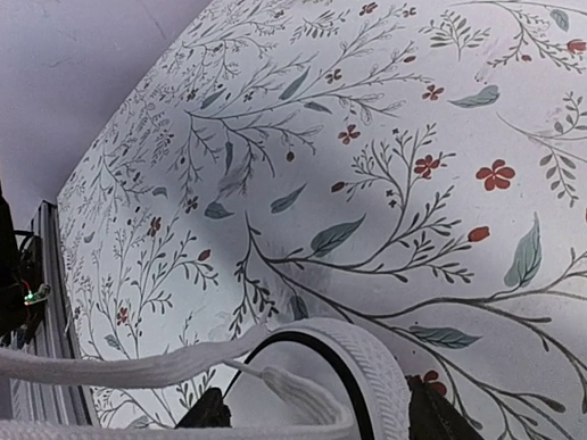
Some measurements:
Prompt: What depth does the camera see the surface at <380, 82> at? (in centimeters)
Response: 22.7cm

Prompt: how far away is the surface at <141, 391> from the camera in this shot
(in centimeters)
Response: 22.6cm

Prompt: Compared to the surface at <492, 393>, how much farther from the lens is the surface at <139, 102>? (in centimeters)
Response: 38.3cm

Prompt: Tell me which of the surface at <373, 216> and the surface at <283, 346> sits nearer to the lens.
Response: the surface at <283, 346>

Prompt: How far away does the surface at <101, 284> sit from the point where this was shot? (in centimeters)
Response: 32.0cm

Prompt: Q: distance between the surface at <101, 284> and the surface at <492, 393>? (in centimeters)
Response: 31.7cm

